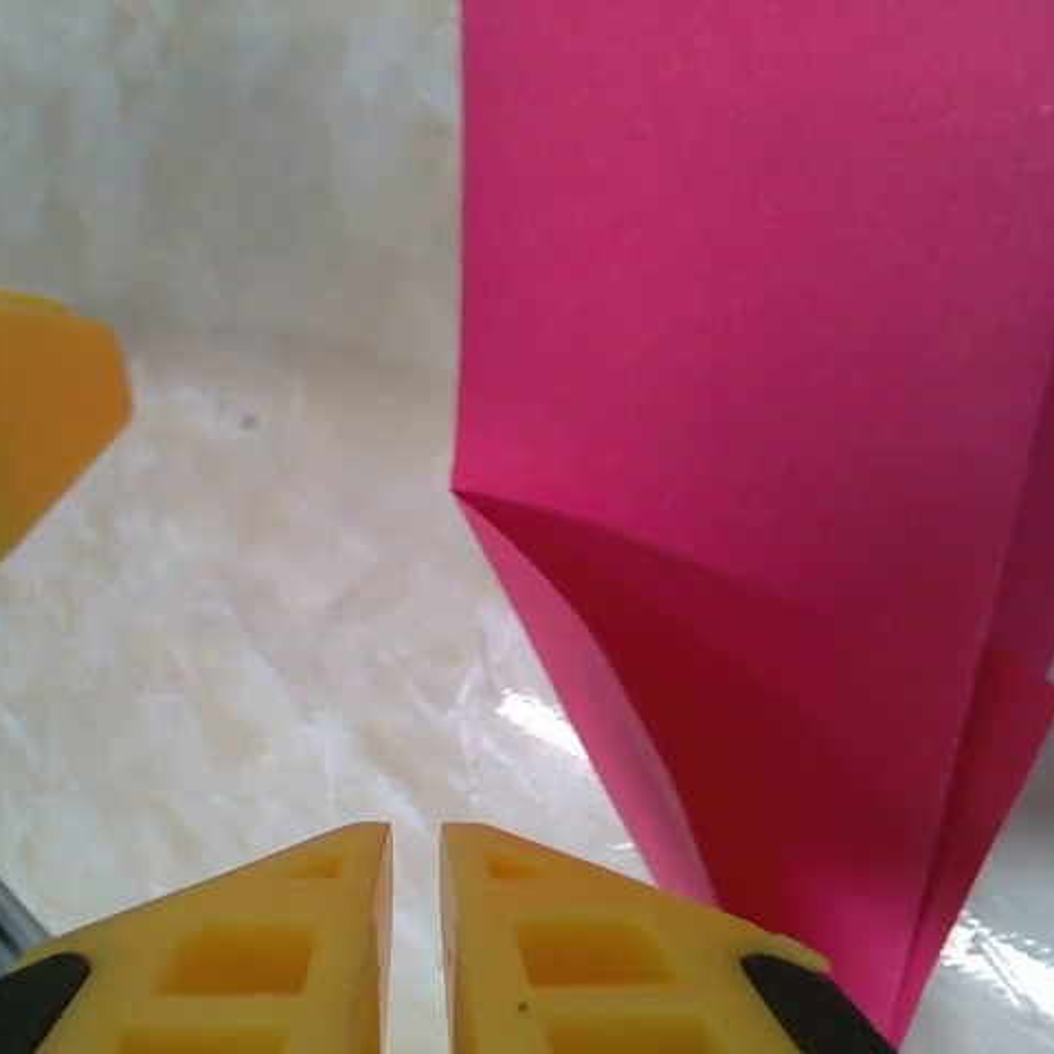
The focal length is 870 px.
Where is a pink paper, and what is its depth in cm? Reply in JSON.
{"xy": [776, 231], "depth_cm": 11.3}
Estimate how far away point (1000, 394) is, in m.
0.097
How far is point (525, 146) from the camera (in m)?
0.142
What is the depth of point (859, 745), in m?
0.110
